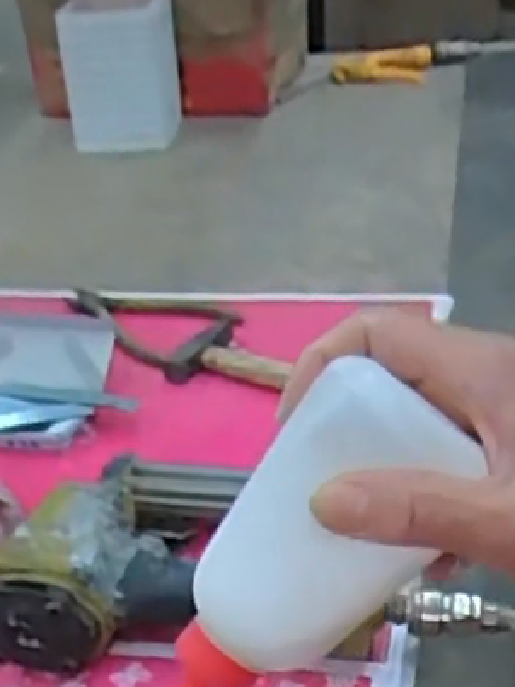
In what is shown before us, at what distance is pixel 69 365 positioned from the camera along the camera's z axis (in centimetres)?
77.0

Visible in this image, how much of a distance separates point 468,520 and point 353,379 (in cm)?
5.6

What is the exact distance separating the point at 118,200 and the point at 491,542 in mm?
843

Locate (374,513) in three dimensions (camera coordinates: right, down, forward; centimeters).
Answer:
(3.5, 5.1, 31.1)

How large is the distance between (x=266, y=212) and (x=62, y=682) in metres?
0.623

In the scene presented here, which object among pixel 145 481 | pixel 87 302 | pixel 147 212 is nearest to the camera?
pixel 145 481

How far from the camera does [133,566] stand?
1.713 feet

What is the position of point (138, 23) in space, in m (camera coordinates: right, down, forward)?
(-0.130, -0.343, 1.207)

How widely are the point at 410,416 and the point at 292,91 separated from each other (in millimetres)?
1115

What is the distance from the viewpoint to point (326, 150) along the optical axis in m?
1.264

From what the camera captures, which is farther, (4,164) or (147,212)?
(4,164)

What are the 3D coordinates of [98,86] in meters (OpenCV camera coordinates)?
(-0.178, -0.281, 1.219)

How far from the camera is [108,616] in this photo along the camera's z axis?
501mm

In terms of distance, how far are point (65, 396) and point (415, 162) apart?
54.4 cm

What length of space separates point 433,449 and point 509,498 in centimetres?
2.7

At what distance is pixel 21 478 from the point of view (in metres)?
0.689

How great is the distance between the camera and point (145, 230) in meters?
1.013

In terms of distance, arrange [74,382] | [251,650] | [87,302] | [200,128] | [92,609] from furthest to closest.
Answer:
[200,128] → [87,302] → [74,382] → [92,609] → [251,650]

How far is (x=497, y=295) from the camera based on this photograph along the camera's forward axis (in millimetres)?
1956

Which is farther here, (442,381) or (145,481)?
(145,481)

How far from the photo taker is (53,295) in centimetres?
91.1

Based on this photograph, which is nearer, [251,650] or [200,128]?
[251,650]

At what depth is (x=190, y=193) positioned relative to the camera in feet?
3.601
